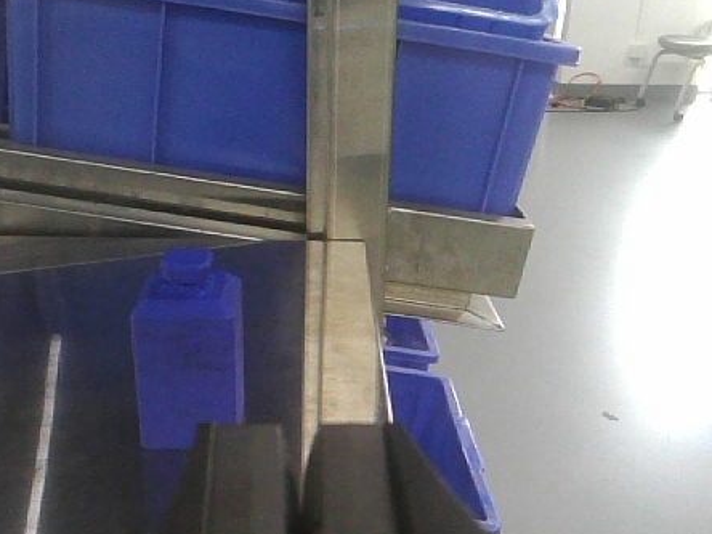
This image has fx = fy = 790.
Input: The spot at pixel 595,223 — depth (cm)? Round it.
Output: 280 cm
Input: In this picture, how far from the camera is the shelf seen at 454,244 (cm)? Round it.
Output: 67 cm
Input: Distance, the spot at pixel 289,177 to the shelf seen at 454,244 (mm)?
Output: 150 mm
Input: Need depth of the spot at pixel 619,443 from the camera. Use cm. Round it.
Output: 165 cm
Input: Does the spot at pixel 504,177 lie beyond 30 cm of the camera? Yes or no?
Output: yes
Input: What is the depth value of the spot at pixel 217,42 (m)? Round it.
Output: 0.63 m
